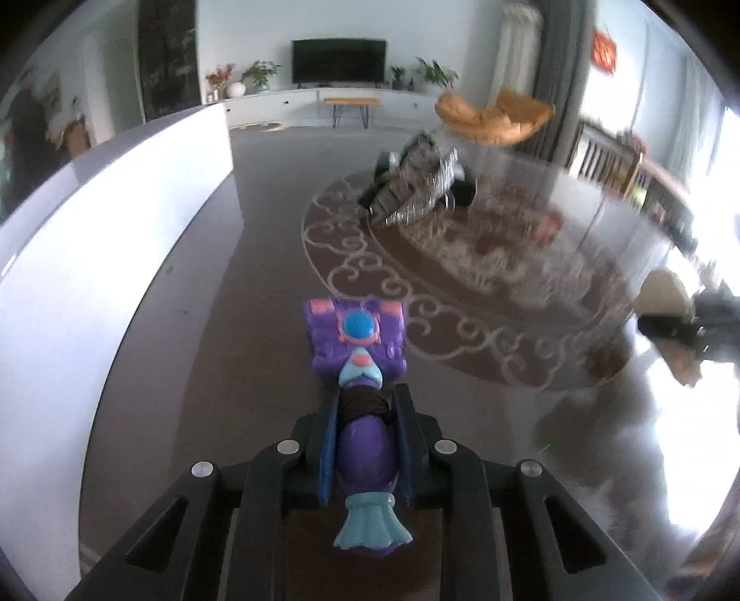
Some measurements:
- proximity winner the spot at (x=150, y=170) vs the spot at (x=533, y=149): the spot at (x=150, y=170)
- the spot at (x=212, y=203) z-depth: 0.27 m
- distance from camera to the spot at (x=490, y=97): 2.01 m
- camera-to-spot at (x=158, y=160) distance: 0.16 m
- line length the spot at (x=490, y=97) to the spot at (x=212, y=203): 3.04 m
